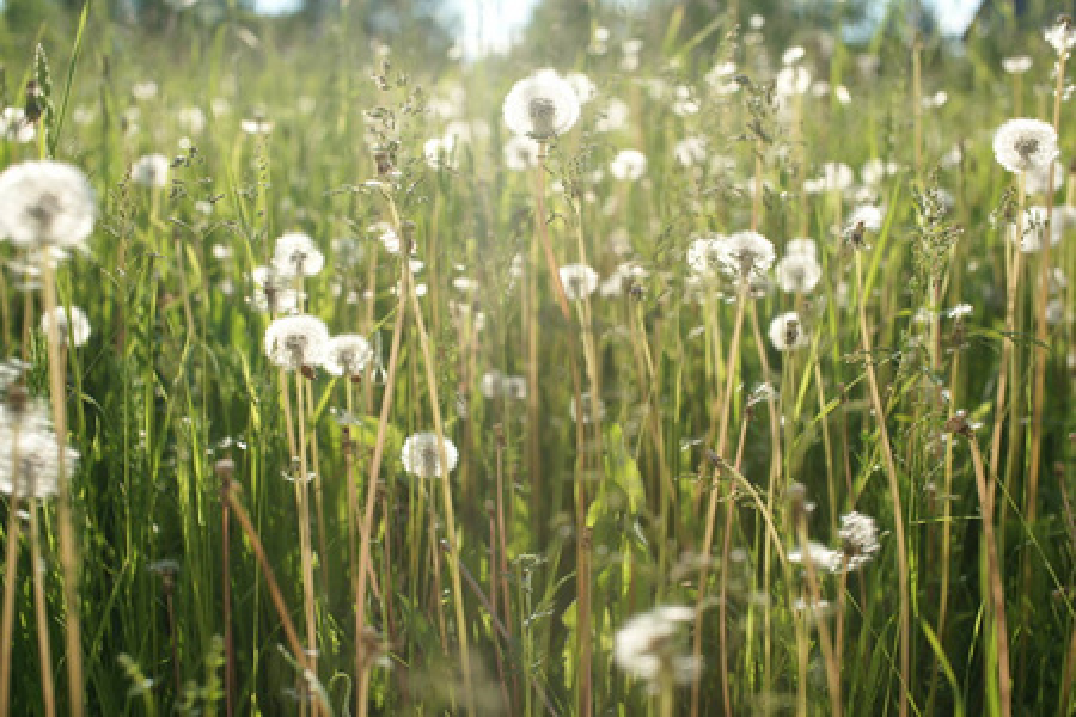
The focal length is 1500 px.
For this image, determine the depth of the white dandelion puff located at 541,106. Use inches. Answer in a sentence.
The white dandelion puff located at 541,106 sits 39.4 inches from the camera.
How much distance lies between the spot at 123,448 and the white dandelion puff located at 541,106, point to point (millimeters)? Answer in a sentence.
Taking depth into account, the spot at 123,448 and the white dandelion puff located at 541,106 are 379 millimeters apart.
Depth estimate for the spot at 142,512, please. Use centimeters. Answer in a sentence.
Measured from the camera, the spot at 142,512 is 101.5 centimeters away.
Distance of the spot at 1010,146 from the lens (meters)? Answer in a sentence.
The distance from the camera to the spot at 1010,146 is 1.109 meters.
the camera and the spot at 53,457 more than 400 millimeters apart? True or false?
True.
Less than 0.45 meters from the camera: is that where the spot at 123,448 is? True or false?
False.
